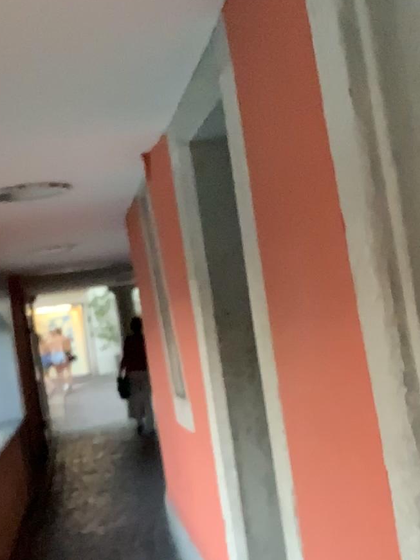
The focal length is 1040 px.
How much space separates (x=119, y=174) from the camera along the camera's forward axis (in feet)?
14.2

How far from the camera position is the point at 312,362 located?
1.85m

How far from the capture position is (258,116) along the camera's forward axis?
6.09ft

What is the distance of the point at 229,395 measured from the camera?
3463 millimetres

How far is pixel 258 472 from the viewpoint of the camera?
302 cm

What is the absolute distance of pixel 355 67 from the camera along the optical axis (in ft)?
4.58

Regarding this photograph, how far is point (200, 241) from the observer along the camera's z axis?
3.39 m

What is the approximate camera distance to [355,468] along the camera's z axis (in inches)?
66.7
